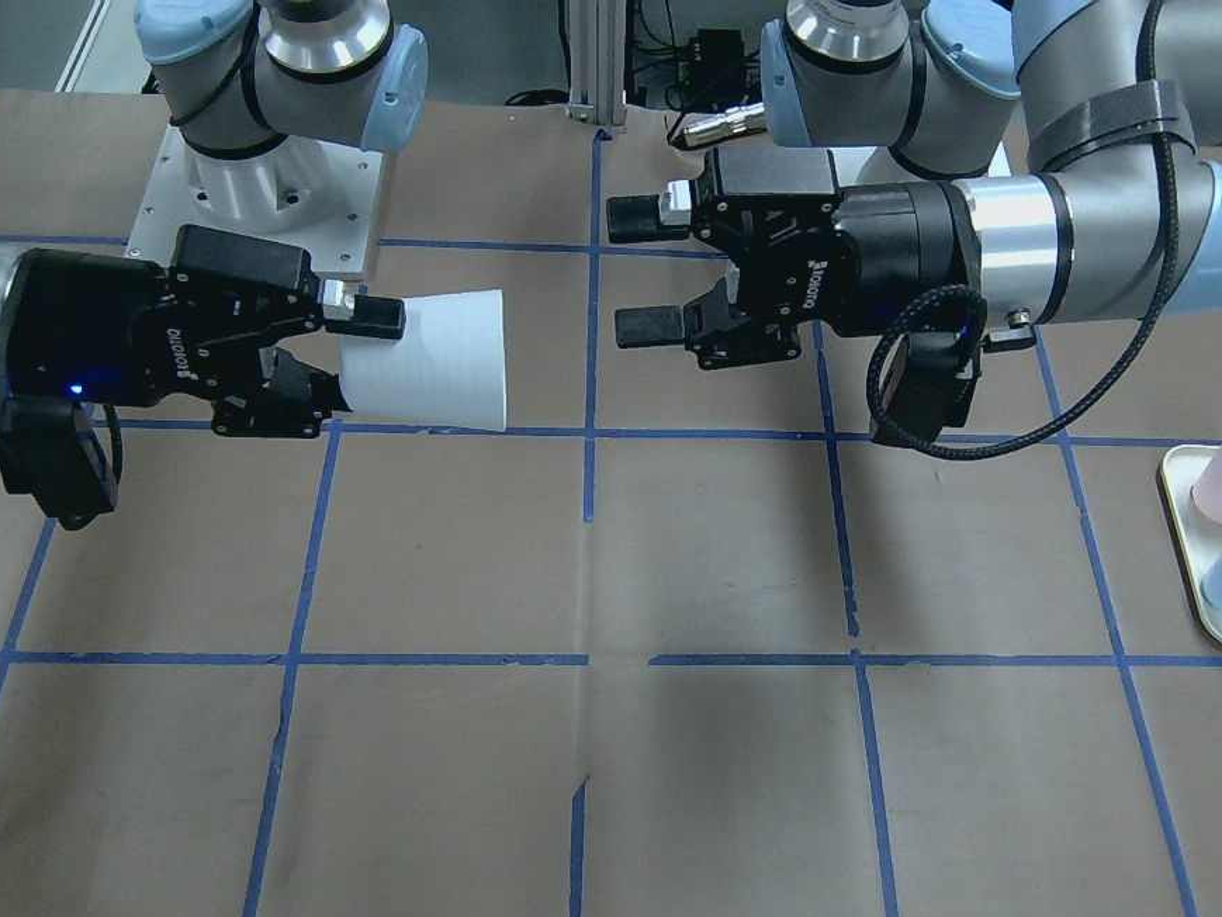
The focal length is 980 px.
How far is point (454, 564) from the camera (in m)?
0.896
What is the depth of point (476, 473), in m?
0.944
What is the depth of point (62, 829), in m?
0.766
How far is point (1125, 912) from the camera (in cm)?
76.7
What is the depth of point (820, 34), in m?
0.889
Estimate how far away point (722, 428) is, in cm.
98.1
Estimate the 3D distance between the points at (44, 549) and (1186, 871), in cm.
101.4
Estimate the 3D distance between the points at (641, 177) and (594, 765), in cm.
69.3
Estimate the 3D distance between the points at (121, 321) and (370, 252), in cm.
62.8
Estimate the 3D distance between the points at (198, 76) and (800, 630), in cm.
75.5
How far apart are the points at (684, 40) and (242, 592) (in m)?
1.856
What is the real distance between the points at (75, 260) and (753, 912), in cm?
62.6
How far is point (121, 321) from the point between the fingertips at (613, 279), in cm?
23.9
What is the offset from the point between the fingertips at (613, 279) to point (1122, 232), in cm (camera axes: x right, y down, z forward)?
24.6, -1.5, -2.9
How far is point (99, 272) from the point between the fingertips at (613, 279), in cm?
25.1
